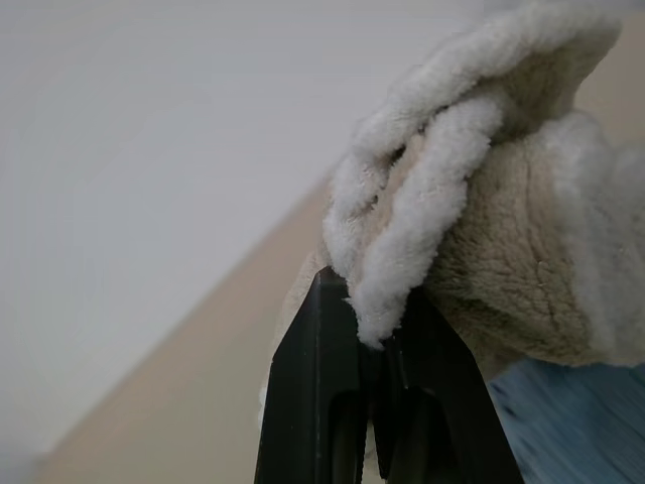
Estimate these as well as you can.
The distance between the lens and the towel at (505, 243) is 0.063 m.
Along the camera's viewing axis, pixel (397, 469) is 0.063 m out.
Measured from the camera, pixel (547, 178) is 0.061 m away.
Looking through the camera, pixel (366, 166) is about 0.068 m away.
The estimated depth of pixel (286, 342) from the camera is 0.064 m.
The z-distance from the camera to pixel (388, 298) is 0.062 m.
The estimated depth of pixel (509, 98) from the camera is 0.065 m.
From the viewpoint of this photo, pixel (596, 129) is 0.064 m away.
